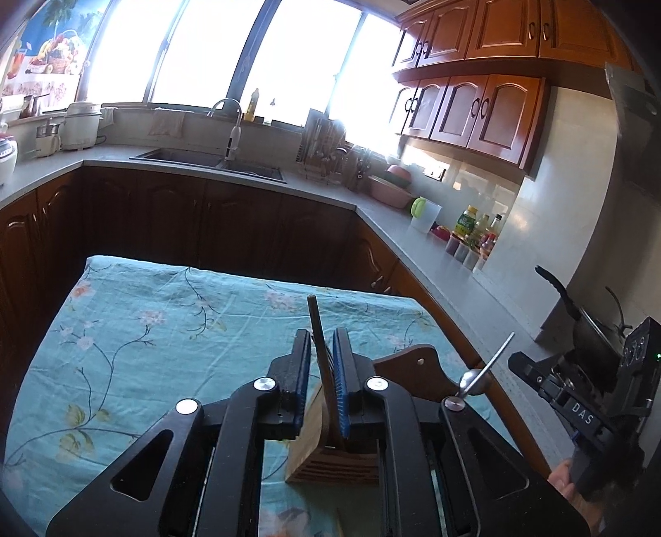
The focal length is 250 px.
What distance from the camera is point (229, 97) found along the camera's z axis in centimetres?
136.5

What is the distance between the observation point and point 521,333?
22.79 inches

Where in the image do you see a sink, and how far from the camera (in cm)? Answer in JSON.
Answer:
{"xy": [207, 159], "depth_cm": 125.5}

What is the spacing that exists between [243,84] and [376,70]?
0.984 m

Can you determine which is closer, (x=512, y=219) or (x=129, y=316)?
(x=129, y=316)

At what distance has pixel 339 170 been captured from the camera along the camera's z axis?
146.5cm

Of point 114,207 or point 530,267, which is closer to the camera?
point 530,267

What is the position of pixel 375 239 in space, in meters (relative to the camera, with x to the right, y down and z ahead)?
(0.232, -0.127, 1.005)

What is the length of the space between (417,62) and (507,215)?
38.51 inches

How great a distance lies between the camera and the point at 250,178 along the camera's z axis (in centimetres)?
106.1

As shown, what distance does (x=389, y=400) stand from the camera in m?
0.070

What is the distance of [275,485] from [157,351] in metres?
0.231

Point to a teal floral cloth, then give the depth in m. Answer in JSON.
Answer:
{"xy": [145, 331], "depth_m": 0.308}

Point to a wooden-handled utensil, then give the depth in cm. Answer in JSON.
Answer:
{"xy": [320, 343], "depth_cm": 12.8}

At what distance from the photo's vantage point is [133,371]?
24.8cm

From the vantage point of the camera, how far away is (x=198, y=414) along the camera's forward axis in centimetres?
6.1

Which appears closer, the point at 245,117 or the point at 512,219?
the point at 512,219

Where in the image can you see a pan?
[578,318]

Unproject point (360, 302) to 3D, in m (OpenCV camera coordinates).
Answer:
(0.092, 0.068, 0.555)

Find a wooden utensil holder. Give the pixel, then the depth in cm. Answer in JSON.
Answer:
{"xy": [333, 467], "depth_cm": 16.8}

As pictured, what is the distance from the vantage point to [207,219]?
109.4cm

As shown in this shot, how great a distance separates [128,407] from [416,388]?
1.034ft
